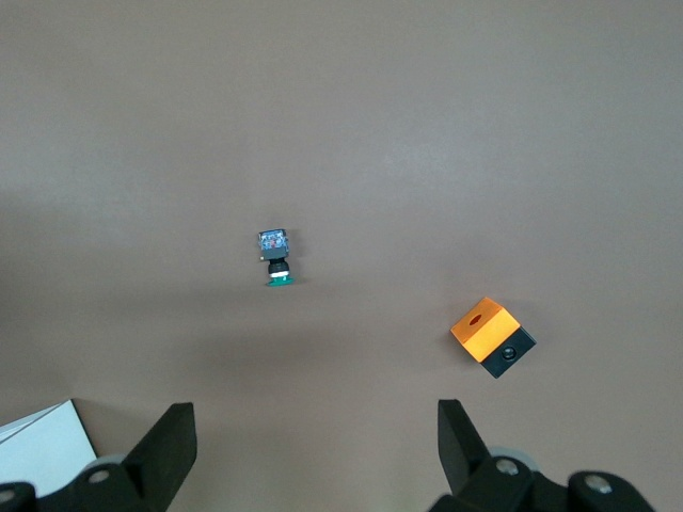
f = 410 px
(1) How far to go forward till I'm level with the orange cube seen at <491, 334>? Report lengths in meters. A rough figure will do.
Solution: 0.36 meters
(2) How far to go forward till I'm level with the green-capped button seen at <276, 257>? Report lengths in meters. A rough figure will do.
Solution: 0.42 meters
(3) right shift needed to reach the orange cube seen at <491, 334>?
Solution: yep
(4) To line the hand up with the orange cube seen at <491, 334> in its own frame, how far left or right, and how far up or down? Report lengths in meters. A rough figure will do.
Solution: 0.20 meters right, then 0.08 meters down
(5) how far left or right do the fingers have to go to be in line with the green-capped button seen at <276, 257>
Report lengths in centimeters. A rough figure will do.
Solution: 8 centimeters left
